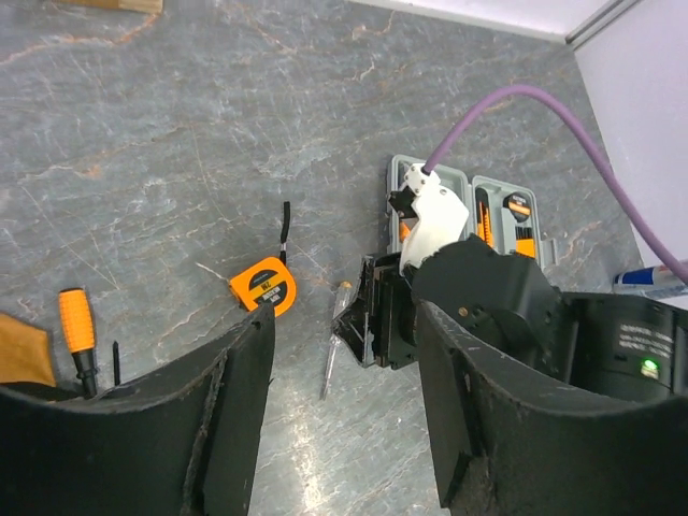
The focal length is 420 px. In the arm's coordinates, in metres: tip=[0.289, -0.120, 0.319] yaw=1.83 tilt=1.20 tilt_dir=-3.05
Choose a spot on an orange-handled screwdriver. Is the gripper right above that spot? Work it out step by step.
Orange-handled screwdriver: at (75, 311)
Spot straight below the gripper: (223, 362)
Error right in the image ≈ -0.132 m
Error up in the image ≈ 0.038 m
Image right, in the arm's axes = (cos(yaw), sin(yaw)) = (cos(1.83), sin(1.83)) = (-0.256, 0.967)
Image up, in the arm's axes = (-sin(yaw), cos(yaw)) = (-0.967, -0.256)
Move = error right × image right + error up × image up = -0.132 × (-0.256, 0.967) + 0.038 × (-0.967, -0.256) = (-0.003, -0.137) m
Goal = tip + move = (0.289, -0.120) + (-0.003, -0.137) = (0.286, -0.257) m
Distance to move = √((-0.003)² + (-0.137)²) = 0.137 m
Lined up (within 0.02 m)? 0.137 ≥ 0.02, so no
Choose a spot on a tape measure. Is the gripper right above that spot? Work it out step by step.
Tape measure: at (266, 282)
Spot straight below the gripper: (223, 362)
Error right in the image ≈ 0.033 m
Error up in the image ≈ 0.080 m
Image right, in the arm's axes = (cos(yaw), sin(yaw)) = (cos(1.83), sin(1.83)) = (-0.256, 0.967)
Image up, in the arm's axes = (-sin(yaw), cos(yaw)) = (-0.967, -0.256)
Move = error right × image right + error up × image up = 0.033 × (-0.256, 0.967) + 0.080 × (-0.967, -0.256) = (-0.086, 0.011) m
Goal = tip + move = (0.289, -0.120) + (-0.086, 0.011) = (0.203, -0.109) m
Distance to move = √((-0.086)² + 0.011²) = 0.087 m
Lined up (within 0.02 m)? 0.087 ≥ 0.02, so no
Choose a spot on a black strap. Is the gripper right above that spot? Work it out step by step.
Black strap: at (287, 204)
Spot straight below the gripper: (223, 362)
Error right in the image ≈ 0.056 m
Error up in the image ≈ 0.179 m
Image right, in the arm's axes = (cos(yaw), sin(yaw)) = (cos(1.83), sin(1.83)) = (-0.256, 0.967)
Image up, in the arm's axes = (-sin(yaw), cos(yaw)) = (-0.967, -0.256)
Move = error right × image right + error up × image up = 0.056 × (-0.256, 0.967) + 0.179 × (-0.967, -0.256) = (-0.187, 0.008) m
Goal = tip + move = (0.289, -0.120) + (-0.187, 0.008) = (0.102, -0.112) m
Distance to move = √((-0.187)² + 0.008²) = 0.187 m
Lined up (within 0.02 m)? 0.187 ≥ 0.02, so no
